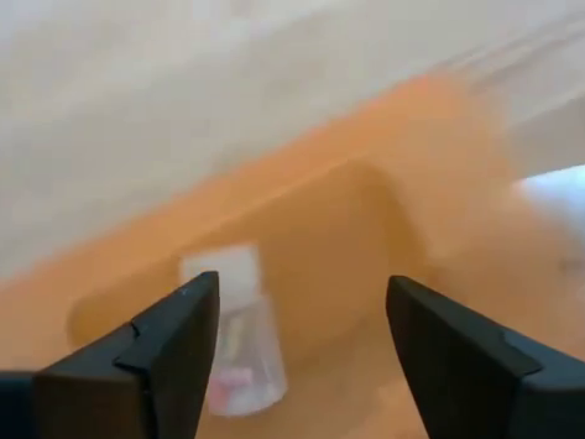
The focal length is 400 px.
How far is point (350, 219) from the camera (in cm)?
19.0
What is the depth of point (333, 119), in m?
0.192
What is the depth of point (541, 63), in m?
0.205
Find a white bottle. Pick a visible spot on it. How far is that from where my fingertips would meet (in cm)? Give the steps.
Where the fingertips would meet: pixel (309, 296), depth ≈ 11.0 cm
White bottle: pixel (246, 388), depth ≈ 16.0 cm
Forward = object depth - fingertip depth = 16.0 - 11.0 = 5.0 cm
Right of the fingertips ≈ -2.0 cm
Down from the fingertips ≈ 4.6 cm
Distance = √(forward² + right² + down²) = √(5.0² + (-2.0)² + 4.6²) = 7.1 cm
